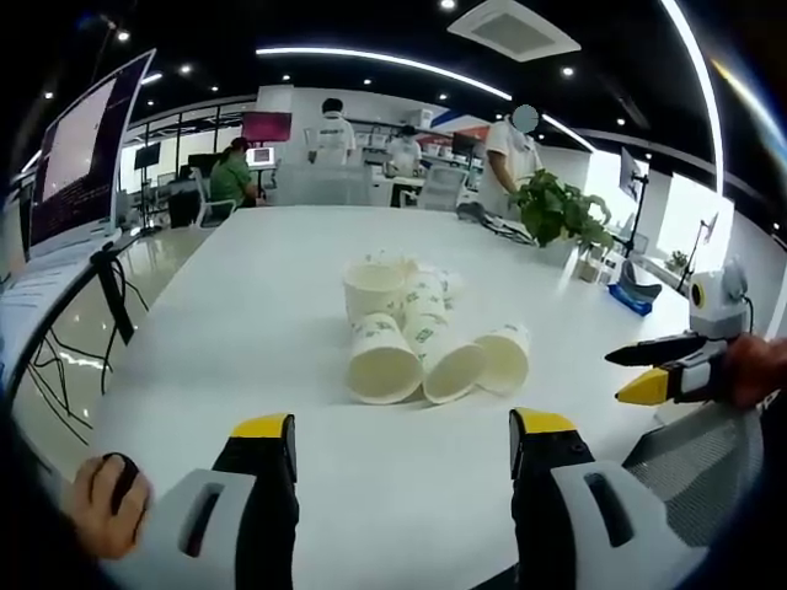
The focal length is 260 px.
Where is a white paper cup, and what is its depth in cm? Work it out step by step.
Location: (373, 285)
Opposite edges: (346, 294), (401, 289)
Size in the image = sqrt((401 - 346)**2 + (294 - 289)**2) = 55 px
Physical size ~ 6.3 cm
Distance from the camera = focal length * physical size / size in the image = 260 * 6.3 / 55 = 29.8 cm
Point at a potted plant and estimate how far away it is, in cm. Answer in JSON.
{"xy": [558, 220], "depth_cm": 69.6}
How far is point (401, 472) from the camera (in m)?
0.184
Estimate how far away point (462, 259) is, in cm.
65.9
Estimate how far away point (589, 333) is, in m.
0.415
